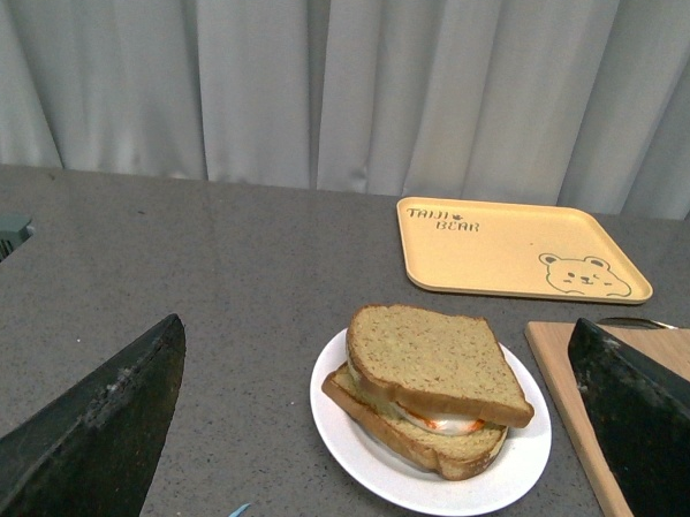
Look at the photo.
by how far is the plate at (415, 488) above or below the gripper axis in the wrist cam image
Use a full sentence. Relative to where the jaws point in the wrist view, the plate at (415, 488) is 24.2 cm down.
do i go right to grab the plate at (415, 488)? yes
